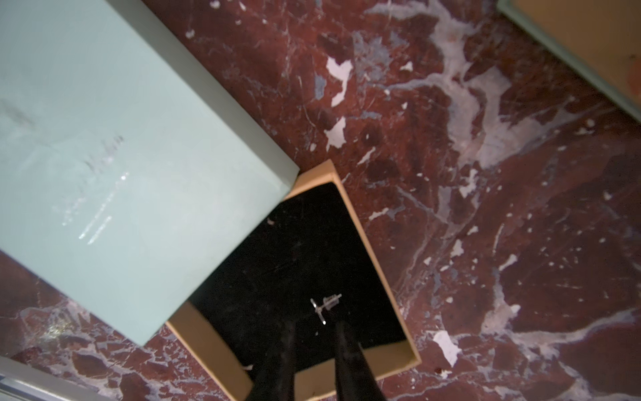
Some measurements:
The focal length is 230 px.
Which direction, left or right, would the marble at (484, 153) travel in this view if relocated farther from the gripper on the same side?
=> right
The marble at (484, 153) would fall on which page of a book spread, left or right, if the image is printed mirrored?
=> left
